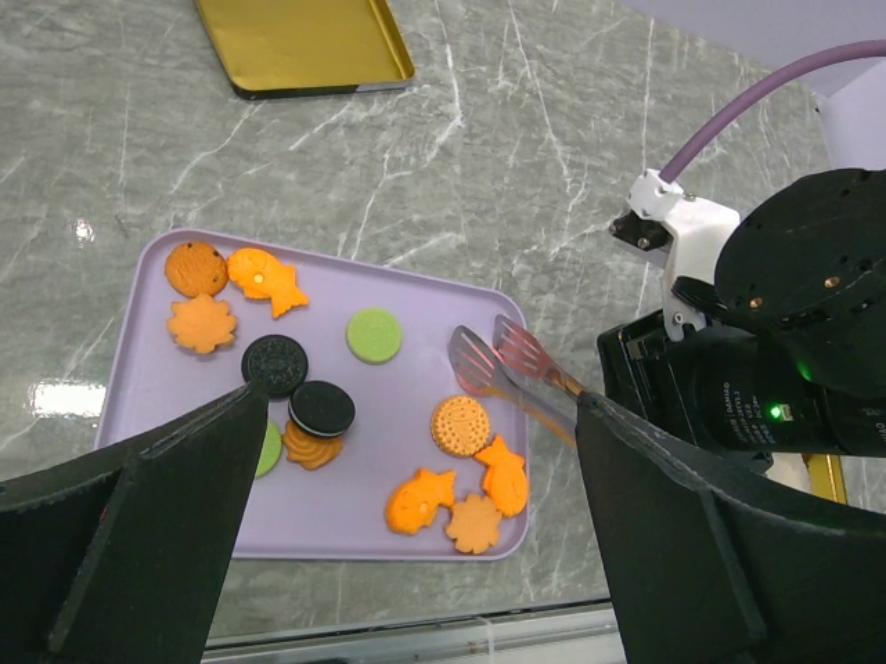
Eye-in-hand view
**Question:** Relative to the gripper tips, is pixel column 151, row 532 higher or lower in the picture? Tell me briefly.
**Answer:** Pixel column 151, row 532 is lower in the picture.

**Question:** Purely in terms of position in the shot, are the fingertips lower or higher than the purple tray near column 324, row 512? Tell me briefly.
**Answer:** In the shot, the fingertips appear higher than the purple tray near column 324, row 512.

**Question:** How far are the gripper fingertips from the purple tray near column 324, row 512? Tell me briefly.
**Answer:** The purple tray sits 26.2 cm from the gripper's fingertips.

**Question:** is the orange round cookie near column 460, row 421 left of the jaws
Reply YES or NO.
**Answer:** NO

